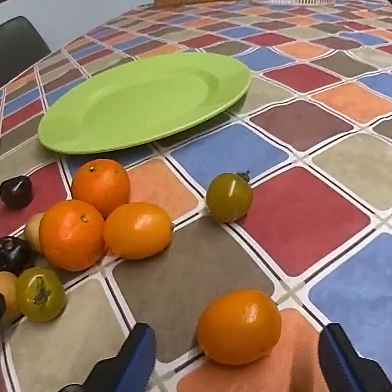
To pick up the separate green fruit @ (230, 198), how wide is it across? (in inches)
Roughly 1.0 inches.
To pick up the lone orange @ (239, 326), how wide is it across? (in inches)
Roughly 1.4 inches.
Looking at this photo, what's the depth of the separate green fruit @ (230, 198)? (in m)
Roughly 0.176 meters.
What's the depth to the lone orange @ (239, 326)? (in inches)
The camera is 4.9 inches from the lone orange @ (239, 326).
